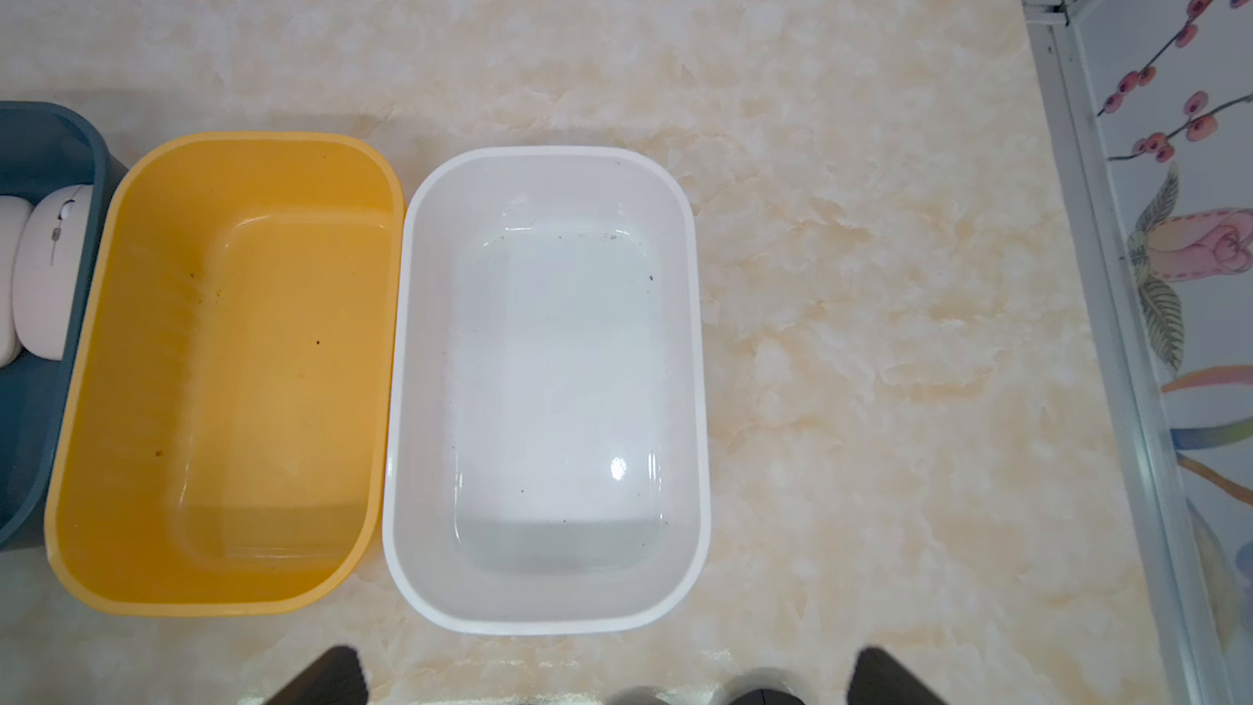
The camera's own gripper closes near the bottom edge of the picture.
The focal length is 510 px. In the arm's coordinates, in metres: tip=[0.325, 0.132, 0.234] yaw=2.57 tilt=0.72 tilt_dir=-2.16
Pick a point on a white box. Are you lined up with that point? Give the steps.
White box: pixel (400, 352)
Where the gripper would land if it went straight down: (603, 586)
Gap right in the image ≈ -0.108 m
Gap up in the image ≈ 0.112 m
Image right, in the arm's axes = (cos(yaw), sin(yaw)) = (cos(2.57), sin(2.57)) = (-0.841, 0.541)
Image up, in the arm's axes = (-sin(yaw), cos(yaw)) = (-0.541, -0.841)
Move = gap right · image right + gap up · image up = -0.108 · (-0.841, 0.541) + 0.112 · (-0.541, -0.841) = (0.030, -0.153) m
New position = tip + move = (0.325, 0.132) + (0.030, -0.153) = (0.355, -0.021) m
Distance to move = √(0.030² + (-0.153)²) = 0.156 m
Lined up (within 0.02 m)? 0.156 ≥ 0.02, so no
